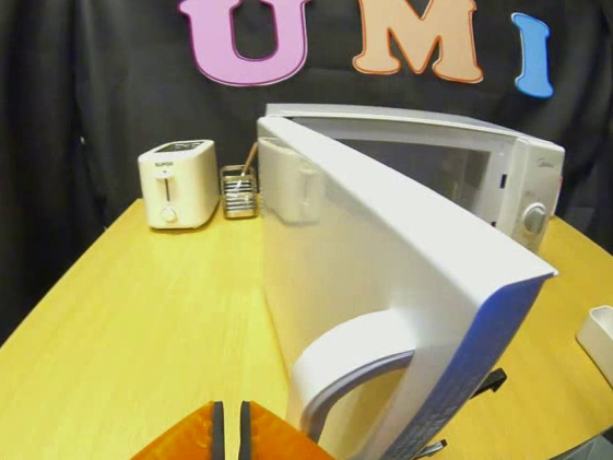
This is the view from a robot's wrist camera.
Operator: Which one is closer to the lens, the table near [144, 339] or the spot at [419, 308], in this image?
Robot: Pretty sure it's the spot at [419, 308].
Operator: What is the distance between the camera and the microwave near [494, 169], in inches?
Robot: Looks like 15.9 in.
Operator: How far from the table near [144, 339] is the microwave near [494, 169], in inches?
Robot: Approximately 18.9 in.
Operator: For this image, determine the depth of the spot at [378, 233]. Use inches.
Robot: I'd say 4.8 in.
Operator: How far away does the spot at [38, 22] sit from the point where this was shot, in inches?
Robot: 18.0 in or so.
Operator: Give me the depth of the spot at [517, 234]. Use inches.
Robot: 16.4 in or so.
